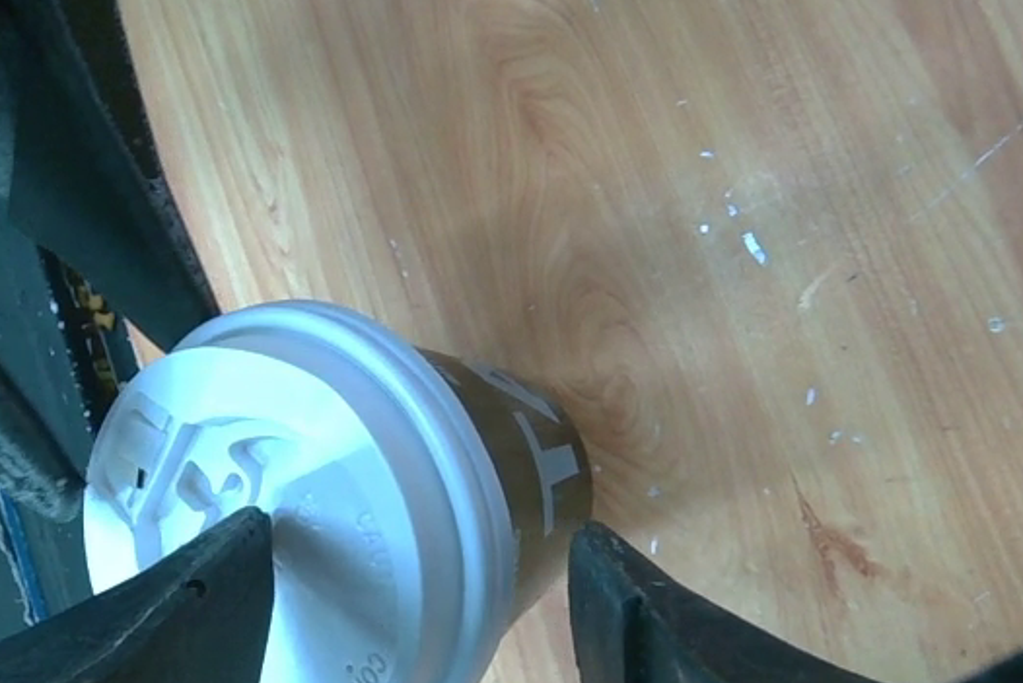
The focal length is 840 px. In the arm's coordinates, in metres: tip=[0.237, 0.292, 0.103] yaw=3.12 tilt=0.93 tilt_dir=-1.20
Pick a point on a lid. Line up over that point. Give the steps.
Lid: pixel (292, 421)
Spot straight below the gripper: (419, 532)
Error right in the image ≈ -0.013 m
Error up in the image ≈ 0.020 m
Image right, in the arm's axes = (cos(yaw), sin(yaw)) = (cos(3.12), sin(3.12)) = (-1.000, 0.022)
Image up, in the arm's axes = (-sin(yaw), cos(yaw)) = (-0.022, -1.000)
Move = error right × image right + error up × image up = -0.013 × (-1.000, 0.022) + 0.020 × (-0.022, -1.000) = (0.013, -0.020) m
Target = tip + move = (0.237, 0.292) + (0.013, -0.020) = (0.250, 0.272) m
Length of the move = √(0.013² + (-0.020)²) = 0.024 m
Lined up before moving (within 0.02 m)? 0.024 ≥ 0.02, so no
